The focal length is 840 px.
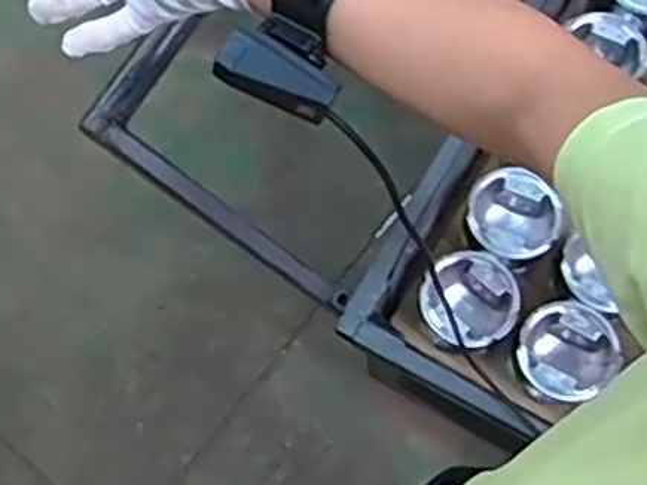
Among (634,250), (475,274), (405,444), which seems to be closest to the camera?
(634,250)

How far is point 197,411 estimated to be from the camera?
4.831 ft

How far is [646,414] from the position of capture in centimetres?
25.9

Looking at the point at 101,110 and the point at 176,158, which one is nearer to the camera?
the point at 101,110

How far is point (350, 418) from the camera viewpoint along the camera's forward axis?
1.411 meters

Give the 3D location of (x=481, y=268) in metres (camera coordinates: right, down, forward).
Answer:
(0.163, 0.027, 0.867)

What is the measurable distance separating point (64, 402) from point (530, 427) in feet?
3.114

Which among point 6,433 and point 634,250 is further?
point 6,433

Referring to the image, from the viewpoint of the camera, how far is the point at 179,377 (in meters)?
1.497

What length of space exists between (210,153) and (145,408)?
467 mm

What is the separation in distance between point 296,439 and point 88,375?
39.1cm

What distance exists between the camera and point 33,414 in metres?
1.459

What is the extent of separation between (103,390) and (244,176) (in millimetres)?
458

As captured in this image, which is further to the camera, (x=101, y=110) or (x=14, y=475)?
(x=14, y=475)

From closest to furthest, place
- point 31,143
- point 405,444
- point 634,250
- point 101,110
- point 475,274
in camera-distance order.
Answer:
point 634,250 → point 101,110 → point 475,274 → point 405,444 → point 31,143

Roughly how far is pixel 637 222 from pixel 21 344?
1361 millimetres

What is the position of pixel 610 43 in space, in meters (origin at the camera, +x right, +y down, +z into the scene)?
(0.320, -0.222, 0.936)

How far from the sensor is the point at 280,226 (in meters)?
1.466

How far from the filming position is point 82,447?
1.451 metres

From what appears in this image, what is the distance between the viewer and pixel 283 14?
0.479m

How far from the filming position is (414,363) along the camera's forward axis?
820 millimetres

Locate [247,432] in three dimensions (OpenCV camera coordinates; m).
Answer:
(-0.131, 0.327, 1.444)

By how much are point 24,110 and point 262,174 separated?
54.6cm
